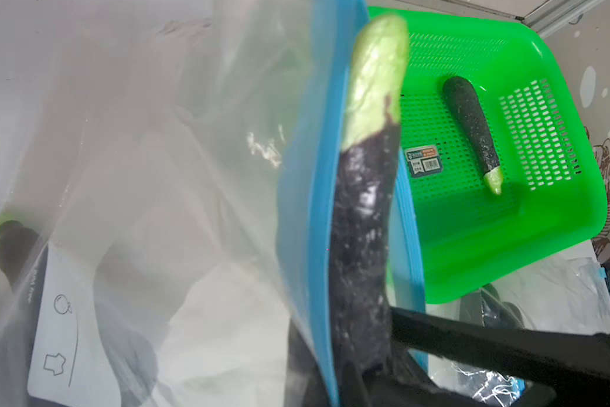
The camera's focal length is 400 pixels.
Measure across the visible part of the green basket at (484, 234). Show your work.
Real size ≈ 27.0 cm
Edges: (471, 18), (520, 267)
Size in pixels = √((520 - 471)² + (267 - 18)²) = 254 px
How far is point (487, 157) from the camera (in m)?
0.510
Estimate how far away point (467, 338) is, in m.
0.118
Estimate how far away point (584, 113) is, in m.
0.697
